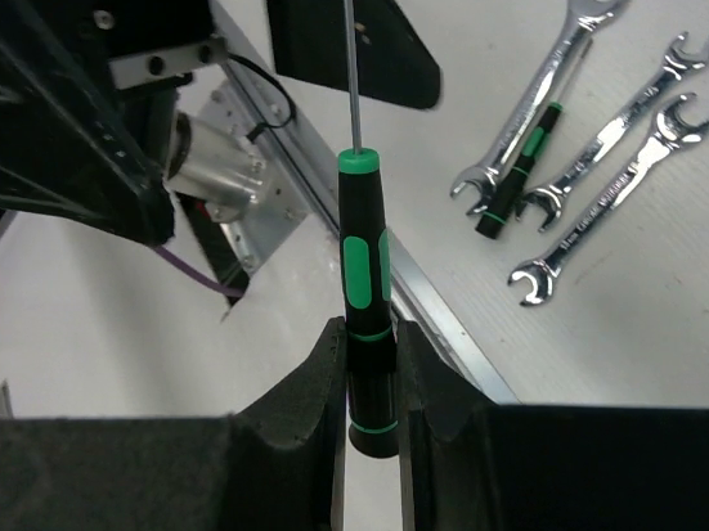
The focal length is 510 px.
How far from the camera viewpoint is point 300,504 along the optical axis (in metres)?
0.056

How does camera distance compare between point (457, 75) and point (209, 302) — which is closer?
point (457, 75)

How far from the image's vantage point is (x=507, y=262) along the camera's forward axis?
1.077ft

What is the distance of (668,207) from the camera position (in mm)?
278

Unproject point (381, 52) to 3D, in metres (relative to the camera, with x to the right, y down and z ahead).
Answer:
(0.009, -0.069, 0.161)

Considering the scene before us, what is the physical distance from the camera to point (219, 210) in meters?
0.477

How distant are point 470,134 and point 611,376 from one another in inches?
7.33

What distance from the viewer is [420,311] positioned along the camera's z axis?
1.180 feet

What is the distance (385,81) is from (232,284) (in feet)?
1.101

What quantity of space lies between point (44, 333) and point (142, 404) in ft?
0.778

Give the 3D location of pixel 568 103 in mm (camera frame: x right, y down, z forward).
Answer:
(140, -106, 321)

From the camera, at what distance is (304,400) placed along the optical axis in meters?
0.087

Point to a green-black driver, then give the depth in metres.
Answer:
(366, 264), 0.129 metres

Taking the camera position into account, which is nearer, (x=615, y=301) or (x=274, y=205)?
(x=615, y=301)

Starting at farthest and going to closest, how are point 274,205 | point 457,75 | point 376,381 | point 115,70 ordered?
point 274,205
point 457,75
point 115,70
point 376,381

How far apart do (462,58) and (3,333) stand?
0.722 metres

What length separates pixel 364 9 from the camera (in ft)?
0.514

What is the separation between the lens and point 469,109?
0.362 meters
